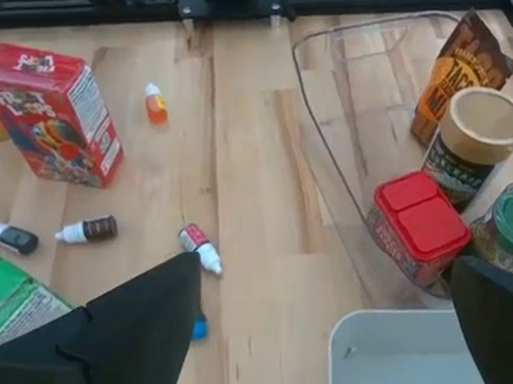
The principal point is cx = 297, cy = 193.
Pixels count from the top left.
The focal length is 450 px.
Q: Output the position of the small orange bottle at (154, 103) minus the position of the fingertips, along camera axes x right, y down, z forward, in millimetres.
A: (-152, -110, 346)
